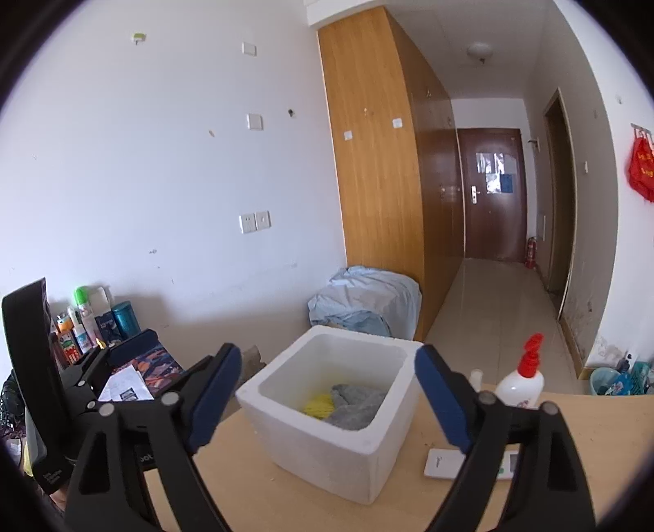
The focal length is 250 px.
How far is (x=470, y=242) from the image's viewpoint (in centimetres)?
342.4

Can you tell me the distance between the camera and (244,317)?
3.842ft

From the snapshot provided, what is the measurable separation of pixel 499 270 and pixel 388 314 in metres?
2.604

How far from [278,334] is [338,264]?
685 mm

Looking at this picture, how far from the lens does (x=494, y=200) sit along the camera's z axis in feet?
9.781

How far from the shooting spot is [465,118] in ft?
9.116

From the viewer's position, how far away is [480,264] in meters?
3.191

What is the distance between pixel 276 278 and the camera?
1.326 meters

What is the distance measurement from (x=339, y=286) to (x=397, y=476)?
137.7cm

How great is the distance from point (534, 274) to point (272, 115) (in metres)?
3.506

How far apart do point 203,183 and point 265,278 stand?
571 millimetres

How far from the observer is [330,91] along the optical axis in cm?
142.3

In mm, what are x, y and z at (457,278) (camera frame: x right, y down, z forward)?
(1597, 3, 2794)

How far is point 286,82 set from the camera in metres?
1.156

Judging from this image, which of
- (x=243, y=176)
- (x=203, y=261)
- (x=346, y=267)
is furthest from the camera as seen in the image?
(x=346, y=267)

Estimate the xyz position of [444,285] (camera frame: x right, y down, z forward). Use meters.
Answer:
(1.124, 0.061, 2.222)

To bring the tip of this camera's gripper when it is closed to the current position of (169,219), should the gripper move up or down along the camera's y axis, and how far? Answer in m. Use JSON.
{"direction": "up", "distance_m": 0.266}

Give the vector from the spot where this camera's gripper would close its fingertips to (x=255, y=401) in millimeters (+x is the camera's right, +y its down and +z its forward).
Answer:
(-80, 97, 113)

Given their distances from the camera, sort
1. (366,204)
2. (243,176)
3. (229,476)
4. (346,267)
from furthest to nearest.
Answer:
(346,267), (366,204), (243,176), (229,476)

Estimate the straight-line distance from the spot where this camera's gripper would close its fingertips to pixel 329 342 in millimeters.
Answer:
241

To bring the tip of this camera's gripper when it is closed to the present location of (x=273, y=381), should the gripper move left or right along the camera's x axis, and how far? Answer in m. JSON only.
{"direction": "left", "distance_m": 0.069}

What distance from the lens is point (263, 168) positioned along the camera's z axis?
1.158 metres

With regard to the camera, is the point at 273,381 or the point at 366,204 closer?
the point at 273,381

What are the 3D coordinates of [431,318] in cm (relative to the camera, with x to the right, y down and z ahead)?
(84.0, 32.6, 189.3)

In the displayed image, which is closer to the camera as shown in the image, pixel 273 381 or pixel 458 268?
pixel 273 381

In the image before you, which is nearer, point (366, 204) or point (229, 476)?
point (229, 476)

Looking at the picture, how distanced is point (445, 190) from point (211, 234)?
202.5 cm
